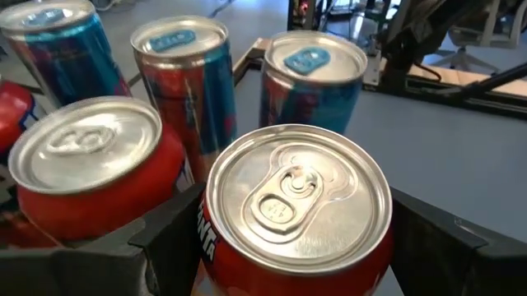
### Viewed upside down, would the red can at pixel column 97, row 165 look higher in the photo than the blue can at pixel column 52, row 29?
Yes.

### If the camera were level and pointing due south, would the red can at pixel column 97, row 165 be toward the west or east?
East.

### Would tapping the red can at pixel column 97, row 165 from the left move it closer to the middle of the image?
Yes.

